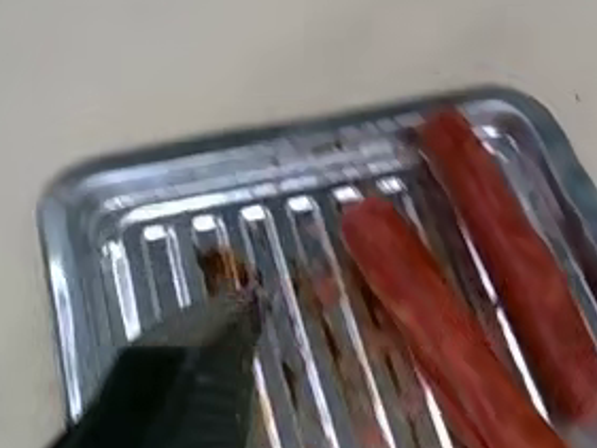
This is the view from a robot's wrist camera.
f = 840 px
The sausages at pixel <453, 340> are at a depth of 18.1 centimetres.
From the camera's viewpoint, the farther of the point at <194, 37> and the point at <160, 300> is the point at <194, 37>.
Between the point at <578, 175> and the point at <581, 421>, the nearer to the camera turns out to be the point at <581, 421>.
The depth at the point at <43, 279> is 20.5 centimetres.
